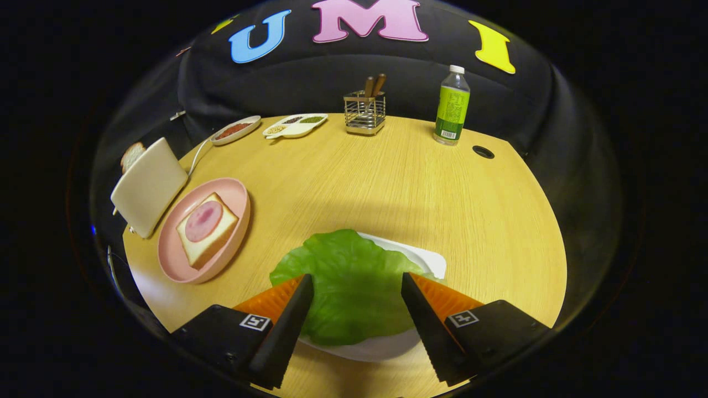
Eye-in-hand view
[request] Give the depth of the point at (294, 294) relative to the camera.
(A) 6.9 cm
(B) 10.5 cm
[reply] B
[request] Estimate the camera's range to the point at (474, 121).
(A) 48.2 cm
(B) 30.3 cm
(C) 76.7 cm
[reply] A
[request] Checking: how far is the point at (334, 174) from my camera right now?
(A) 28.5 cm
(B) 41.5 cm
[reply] A
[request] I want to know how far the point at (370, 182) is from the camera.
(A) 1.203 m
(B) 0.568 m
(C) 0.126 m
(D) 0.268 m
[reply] D
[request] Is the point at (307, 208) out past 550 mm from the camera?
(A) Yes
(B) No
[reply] B
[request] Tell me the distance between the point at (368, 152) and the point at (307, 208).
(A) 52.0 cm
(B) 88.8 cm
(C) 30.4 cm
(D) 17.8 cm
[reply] D
